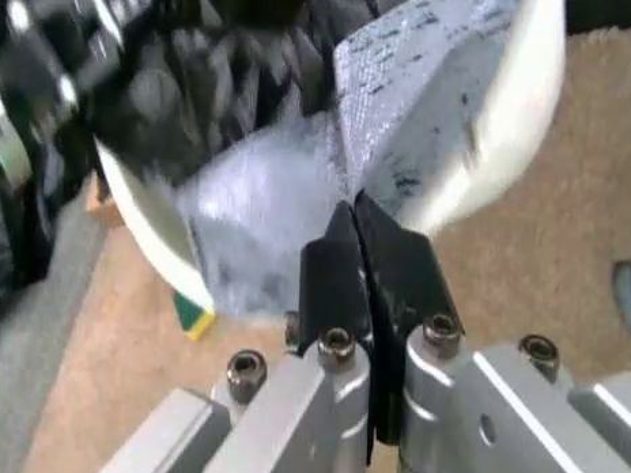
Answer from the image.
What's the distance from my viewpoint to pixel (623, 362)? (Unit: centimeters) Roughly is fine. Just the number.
43

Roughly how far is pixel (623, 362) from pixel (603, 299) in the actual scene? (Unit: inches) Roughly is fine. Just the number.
2

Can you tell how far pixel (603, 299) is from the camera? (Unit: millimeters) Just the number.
452

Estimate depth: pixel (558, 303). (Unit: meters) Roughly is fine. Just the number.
0.47

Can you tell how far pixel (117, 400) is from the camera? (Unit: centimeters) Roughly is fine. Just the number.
71

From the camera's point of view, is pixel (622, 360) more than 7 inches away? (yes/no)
Yes.

